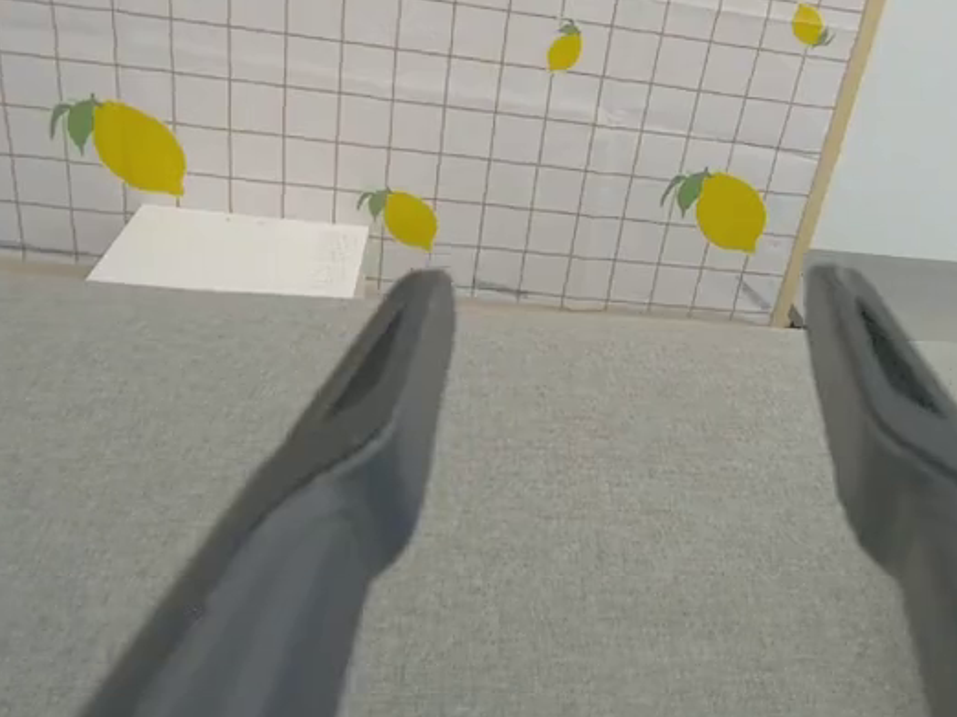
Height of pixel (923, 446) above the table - 17.1 centimetres
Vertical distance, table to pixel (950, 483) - 17.0 centimetres
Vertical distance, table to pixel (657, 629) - 0.0 centimetres
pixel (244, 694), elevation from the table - 15.9 centimetres
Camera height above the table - 21.7 centimetres
